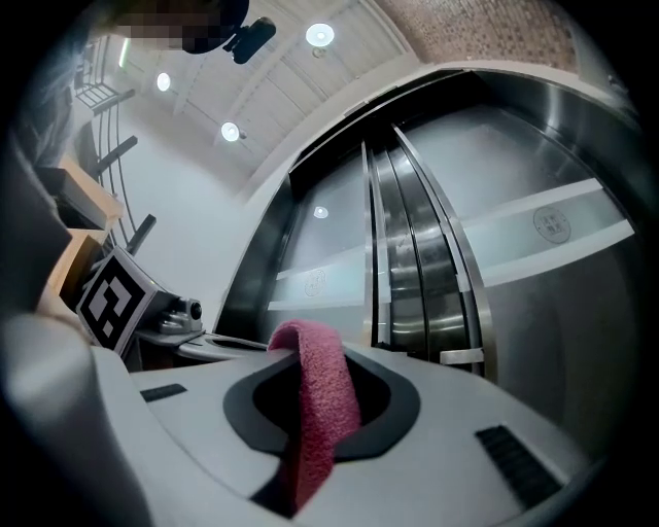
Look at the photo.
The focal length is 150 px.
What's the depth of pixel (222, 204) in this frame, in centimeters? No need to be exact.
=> Around 353 centimeters
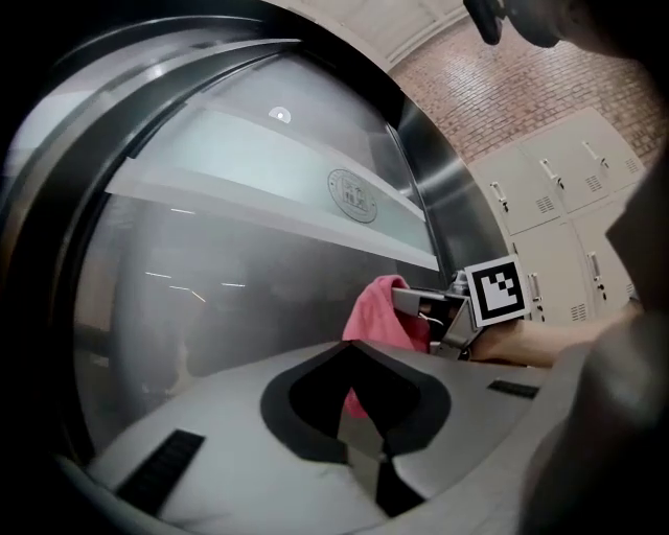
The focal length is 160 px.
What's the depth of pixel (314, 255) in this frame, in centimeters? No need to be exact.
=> Around 19 centimeters
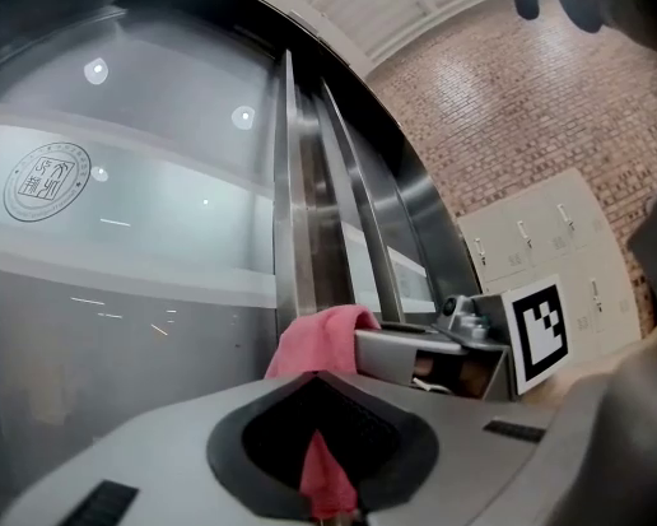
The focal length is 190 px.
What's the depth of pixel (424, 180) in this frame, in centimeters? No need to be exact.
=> Around 117 centimeters
